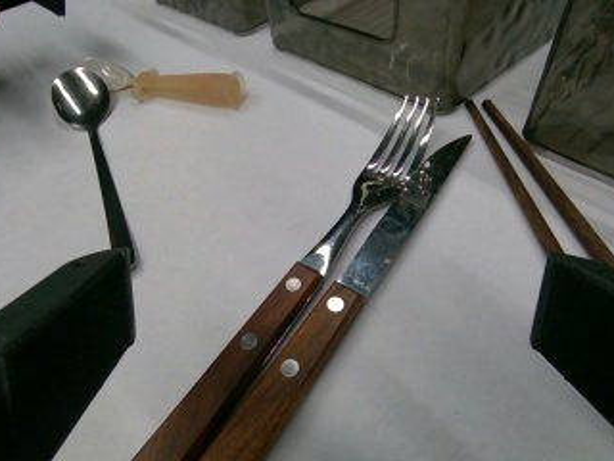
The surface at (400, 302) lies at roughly 0.155 meters from the camera.
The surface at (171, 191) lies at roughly 0.211 meters from the camera.
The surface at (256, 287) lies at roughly 0.166 meters from the camera.
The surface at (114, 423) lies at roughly 0.137 meters from the camera.
